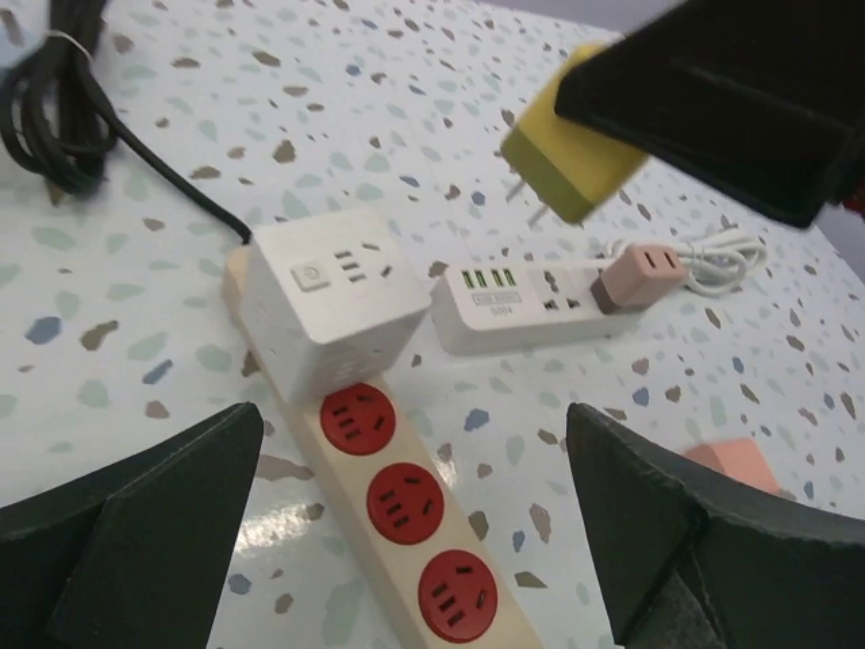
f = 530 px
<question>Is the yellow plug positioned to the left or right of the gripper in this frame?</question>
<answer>right</answer>
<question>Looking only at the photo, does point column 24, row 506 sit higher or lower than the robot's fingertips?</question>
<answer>lower</answer>
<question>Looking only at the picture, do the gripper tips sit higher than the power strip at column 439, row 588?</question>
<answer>yes</answer>
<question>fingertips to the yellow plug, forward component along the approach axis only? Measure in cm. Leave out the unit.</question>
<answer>7.6</answer>
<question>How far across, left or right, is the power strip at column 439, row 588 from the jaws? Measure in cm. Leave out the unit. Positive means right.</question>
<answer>+0.8</answer>
